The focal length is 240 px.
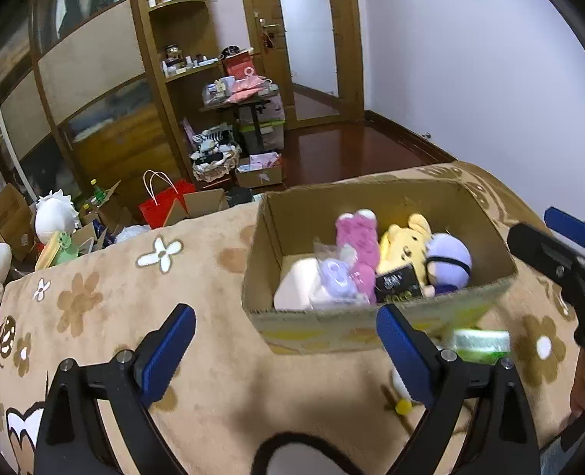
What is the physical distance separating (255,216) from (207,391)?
28.5cm

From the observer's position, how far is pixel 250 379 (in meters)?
0.214

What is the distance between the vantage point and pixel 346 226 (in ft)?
0.822

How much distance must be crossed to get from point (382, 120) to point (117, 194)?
2.022 meters

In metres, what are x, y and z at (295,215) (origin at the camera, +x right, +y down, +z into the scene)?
(0.003, -0.026, 0.276)

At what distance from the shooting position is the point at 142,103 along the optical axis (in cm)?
93.1

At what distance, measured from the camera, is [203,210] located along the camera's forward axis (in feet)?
2.711

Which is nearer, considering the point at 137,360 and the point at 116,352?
the point at 137,360

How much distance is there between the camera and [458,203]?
0.789ft

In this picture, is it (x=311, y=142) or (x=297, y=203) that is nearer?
(x=297, y=203)

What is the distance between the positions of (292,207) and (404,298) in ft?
0.509

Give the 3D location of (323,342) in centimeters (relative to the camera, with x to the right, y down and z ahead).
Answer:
(2.9, 9.6, 20.1)

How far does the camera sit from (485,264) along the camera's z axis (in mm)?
189

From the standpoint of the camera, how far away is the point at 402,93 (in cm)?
139.3

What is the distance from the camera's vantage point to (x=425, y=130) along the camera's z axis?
135.2 cm

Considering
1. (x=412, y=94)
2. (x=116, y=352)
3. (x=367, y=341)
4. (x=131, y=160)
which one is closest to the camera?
(x=367, y=341)

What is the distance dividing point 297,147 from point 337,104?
67.5 cm

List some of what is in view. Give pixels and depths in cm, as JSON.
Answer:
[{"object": "cardboard box", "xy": [366, 331], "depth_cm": 18.2}, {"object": "pale purple toy", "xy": [338, 282], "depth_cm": 19.2}, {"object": "tan flowered blanket", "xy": [144, 297], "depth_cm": 30.5}]
